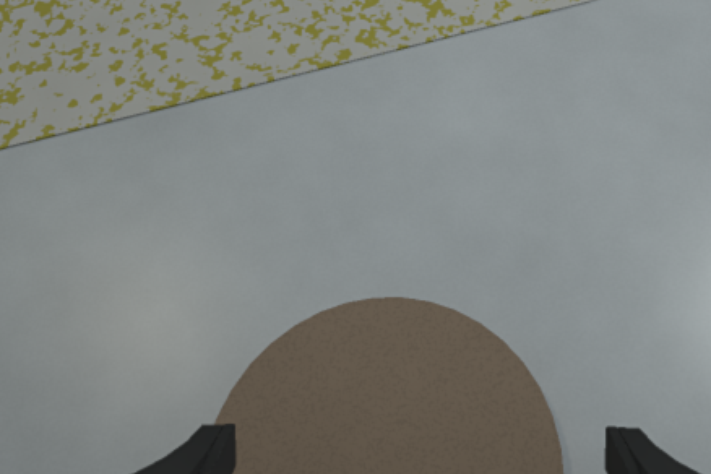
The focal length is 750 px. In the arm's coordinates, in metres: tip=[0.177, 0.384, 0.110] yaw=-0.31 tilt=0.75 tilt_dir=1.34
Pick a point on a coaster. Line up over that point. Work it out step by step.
Coaster: pixel (390, 430)
Going straight down, the gripper lands at: (427, 467)
Error right in the image ≈ -0.009 m
Error up in the image ≈ 0.009 m
Image right, in the arm's axes = (cos(yaw), sin(yaw)) = (cos(-0.31), sin(-0.31)) = (0.952, -0.305)
Image up, in the arm's axes = (-sin(yaw), cos(yaw)) = (0.305, 0.952)
Move = error right * image right + error up * image up = -0.009 * (0.952, -0.305) + 0.009 * (0.305, 0.952) = (-0.006, 0.011) m
New position = tip + move = (0.177, 0.384) + (-0.006, 0.011) = (0.171, 0.395) m
Length of the move = sqrt((-0.006)^2 + 0.011^2) = 0.013 m
Lined up before the move (within 0.02 m)? 0.013 < 0.02, so yes
